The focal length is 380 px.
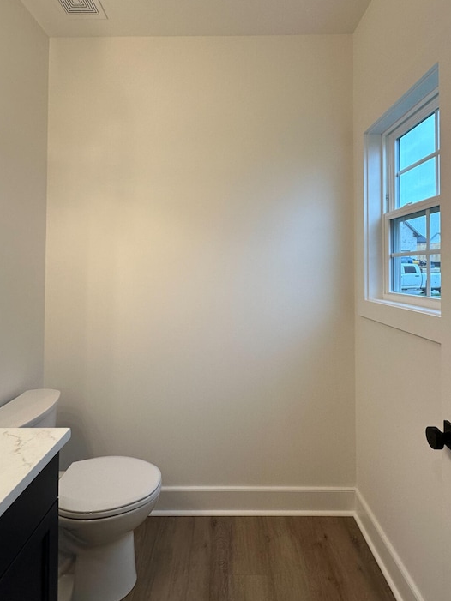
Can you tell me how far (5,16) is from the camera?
1.75 meters

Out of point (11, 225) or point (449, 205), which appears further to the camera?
point (11, 225)

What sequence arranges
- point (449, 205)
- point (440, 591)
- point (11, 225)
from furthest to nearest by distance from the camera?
point (11, 225) → point (440, 591) → point (449, 205)

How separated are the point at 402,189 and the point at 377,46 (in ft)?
2.15

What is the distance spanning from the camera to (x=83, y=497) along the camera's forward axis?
58.2 inches

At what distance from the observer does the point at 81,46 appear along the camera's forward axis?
214cm

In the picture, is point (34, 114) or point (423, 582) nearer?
point (423, 582)

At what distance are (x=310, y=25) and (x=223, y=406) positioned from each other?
6.85 feet

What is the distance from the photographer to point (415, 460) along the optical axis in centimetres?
139

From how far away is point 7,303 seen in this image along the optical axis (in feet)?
5.92

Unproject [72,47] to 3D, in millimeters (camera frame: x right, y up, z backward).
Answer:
(-828, 1375, -2139)

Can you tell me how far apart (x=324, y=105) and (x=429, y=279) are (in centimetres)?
119

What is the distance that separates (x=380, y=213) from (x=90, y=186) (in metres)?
1.55

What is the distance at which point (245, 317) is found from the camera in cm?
212

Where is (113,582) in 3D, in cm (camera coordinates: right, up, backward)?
(-45, -114, -156)

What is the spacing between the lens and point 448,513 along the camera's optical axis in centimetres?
94

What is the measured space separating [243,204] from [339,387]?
1146 millimetres

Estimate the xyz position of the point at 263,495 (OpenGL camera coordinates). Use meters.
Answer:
(0.21, -1.08, -2.10)

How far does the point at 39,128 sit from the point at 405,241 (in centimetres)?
193

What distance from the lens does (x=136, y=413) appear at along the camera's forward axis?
215cm

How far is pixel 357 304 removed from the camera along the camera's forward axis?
2.04 meters

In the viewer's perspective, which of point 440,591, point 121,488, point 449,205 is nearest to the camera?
point 449,205

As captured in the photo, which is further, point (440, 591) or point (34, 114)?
point (34, 114)
